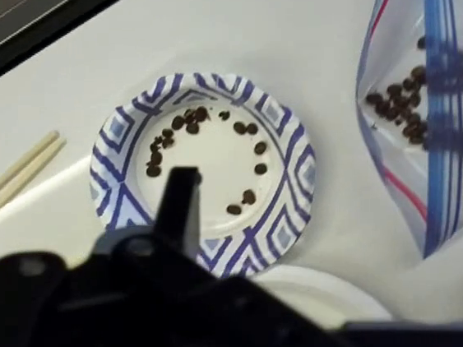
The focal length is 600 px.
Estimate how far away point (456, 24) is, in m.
0.330
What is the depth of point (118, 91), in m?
0.420
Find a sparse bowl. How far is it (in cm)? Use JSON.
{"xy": [225, 159], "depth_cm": 42.9}
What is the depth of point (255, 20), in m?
0.405
